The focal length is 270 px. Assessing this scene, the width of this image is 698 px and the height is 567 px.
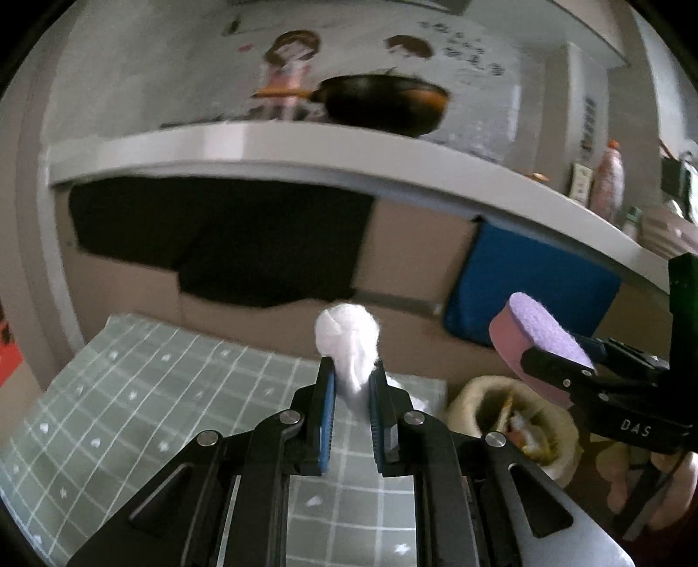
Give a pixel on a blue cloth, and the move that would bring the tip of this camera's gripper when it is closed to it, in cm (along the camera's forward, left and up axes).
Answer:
(532, 284), offset (21.1, -28.2, 4.9)

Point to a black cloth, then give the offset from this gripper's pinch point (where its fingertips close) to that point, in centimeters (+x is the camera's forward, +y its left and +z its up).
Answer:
(227, 244), offset (20.8, 16.7, 10.1)

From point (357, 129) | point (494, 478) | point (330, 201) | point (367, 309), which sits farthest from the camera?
point (367, 309)

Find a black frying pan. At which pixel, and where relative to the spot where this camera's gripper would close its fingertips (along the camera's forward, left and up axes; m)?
[384, 103], offset (0.296, -0.070, 0.407)

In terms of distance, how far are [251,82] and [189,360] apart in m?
0.921

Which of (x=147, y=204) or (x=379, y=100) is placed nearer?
(x=147, y=204)

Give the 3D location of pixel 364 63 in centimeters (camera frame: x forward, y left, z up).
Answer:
(64.7, -5.3, 76.2)

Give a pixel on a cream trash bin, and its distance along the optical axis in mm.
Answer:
(502, 393), 401 mm

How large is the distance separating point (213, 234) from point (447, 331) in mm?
369

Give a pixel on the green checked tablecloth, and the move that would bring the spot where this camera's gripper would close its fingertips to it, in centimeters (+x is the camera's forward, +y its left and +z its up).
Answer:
(144, 393), offset (14.5, 28.6, -10.5)

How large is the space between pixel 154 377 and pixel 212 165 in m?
0.321

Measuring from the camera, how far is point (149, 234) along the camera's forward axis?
342 millimetres

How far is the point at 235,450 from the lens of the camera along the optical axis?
0.068 metres

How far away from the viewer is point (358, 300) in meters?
0.390

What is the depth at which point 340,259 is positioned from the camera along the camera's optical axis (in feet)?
1.109

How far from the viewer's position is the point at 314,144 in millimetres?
274

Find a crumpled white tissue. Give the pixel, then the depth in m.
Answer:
(348, 338), 0.112 m

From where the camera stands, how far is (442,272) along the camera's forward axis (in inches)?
14.00

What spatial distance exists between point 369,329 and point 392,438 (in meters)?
0.057

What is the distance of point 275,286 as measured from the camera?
36.0 centimetres

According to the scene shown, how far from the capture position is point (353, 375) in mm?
104

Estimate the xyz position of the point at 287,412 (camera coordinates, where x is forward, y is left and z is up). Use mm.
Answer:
(80, 20, -39)

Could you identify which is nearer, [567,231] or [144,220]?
[567,231]
